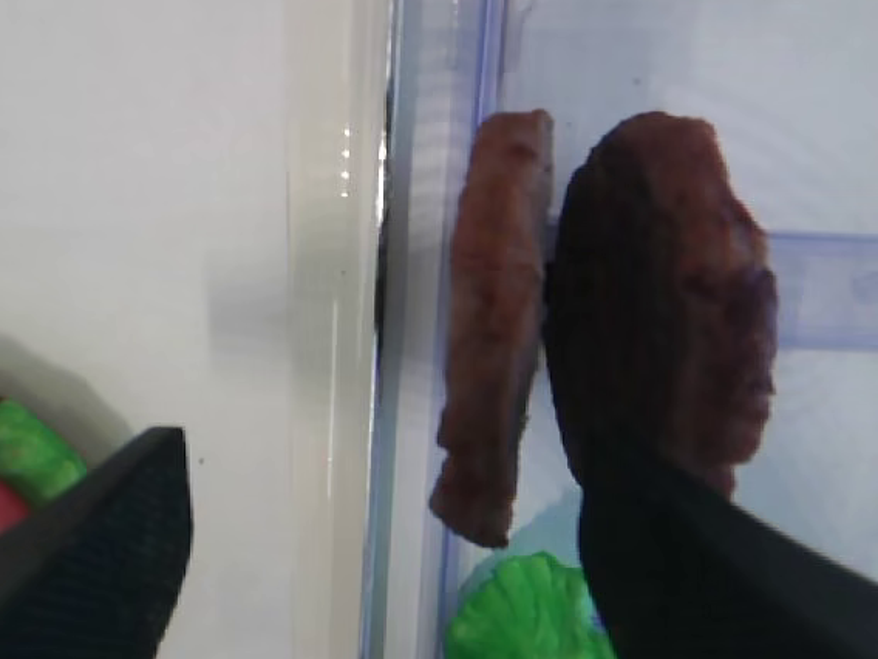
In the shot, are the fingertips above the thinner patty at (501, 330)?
No.
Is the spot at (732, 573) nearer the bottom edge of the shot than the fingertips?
Yes.
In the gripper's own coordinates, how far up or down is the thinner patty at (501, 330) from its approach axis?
0.021 m up.
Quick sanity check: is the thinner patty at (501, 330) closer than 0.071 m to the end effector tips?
Yes.
